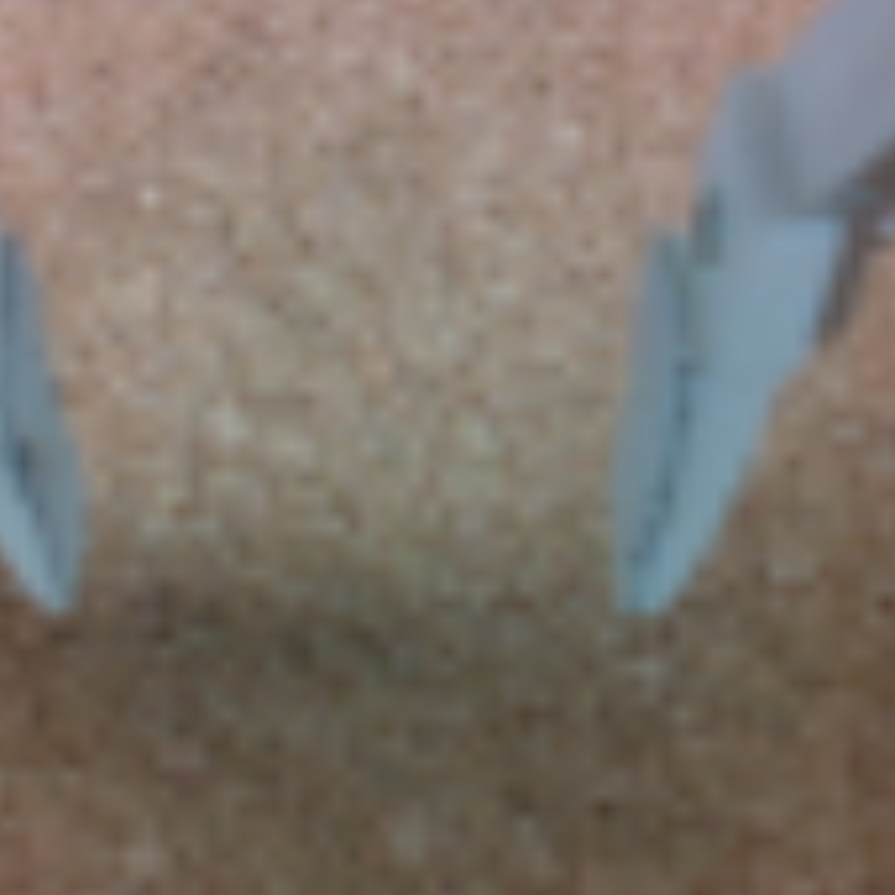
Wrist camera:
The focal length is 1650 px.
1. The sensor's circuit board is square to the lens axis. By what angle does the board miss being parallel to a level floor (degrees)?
37
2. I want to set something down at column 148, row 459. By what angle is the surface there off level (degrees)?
0
